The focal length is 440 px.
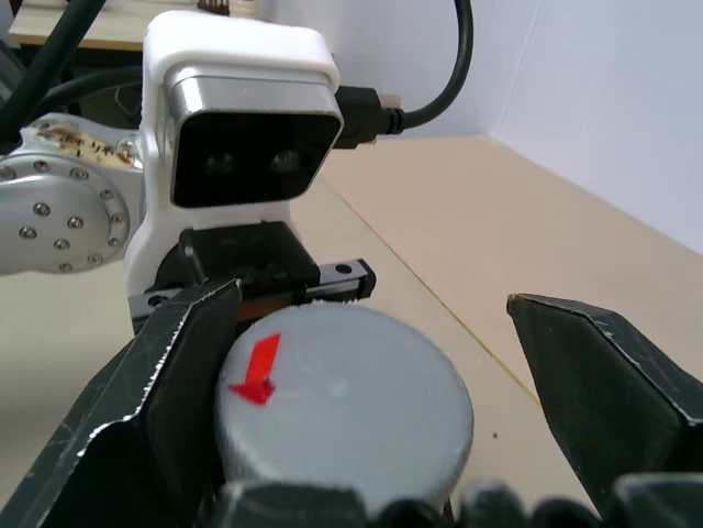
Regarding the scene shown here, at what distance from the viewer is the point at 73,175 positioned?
16.4 cm

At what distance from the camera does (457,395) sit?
0.270 ft

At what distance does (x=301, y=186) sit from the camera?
0.137 m

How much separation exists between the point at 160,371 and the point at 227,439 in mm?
17

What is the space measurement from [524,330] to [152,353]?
74 mm

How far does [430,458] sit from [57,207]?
0.542ft

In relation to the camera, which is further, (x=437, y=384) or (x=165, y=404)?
(x=437, y=384)

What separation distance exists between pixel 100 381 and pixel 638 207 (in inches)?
28.67

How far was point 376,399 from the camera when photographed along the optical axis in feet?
0.259

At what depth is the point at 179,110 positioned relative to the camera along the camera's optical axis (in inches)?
3.71

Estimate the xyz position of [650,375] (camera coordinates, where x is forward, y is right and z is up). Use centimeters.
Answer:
(6.2, 4.3, -1.6)

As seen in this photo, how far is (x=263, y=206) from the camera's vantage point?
14.1 cm

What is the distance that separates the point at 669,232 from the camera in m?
0.591

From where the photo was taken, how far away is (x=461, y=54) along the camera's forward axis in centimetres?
15.4

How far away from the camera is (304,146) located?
0.117 metres

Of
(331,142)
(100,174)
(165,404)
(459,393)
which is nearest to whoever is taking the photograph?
(165,404)

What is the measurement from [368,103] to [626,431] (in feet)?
0.353

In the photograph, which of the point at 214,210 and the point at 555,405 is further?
the point at 214,210

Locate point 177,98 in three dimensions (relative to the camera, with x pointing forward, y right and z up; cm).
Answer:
(9.5, -3.7, 3.6)

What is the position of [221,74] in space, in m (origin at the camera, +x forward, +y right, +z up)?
(0.098, -0.028, 0.043)

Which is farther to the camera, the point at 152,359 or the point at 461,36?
the point at 461,36

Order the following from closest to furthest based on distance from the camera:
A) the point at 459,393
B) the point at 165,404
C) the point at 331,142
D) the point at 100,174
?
the point at 165,404 → the point at 459,393 → the point at 331,142 → the point at 100,174

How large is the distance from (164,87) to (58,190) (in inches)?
3.69
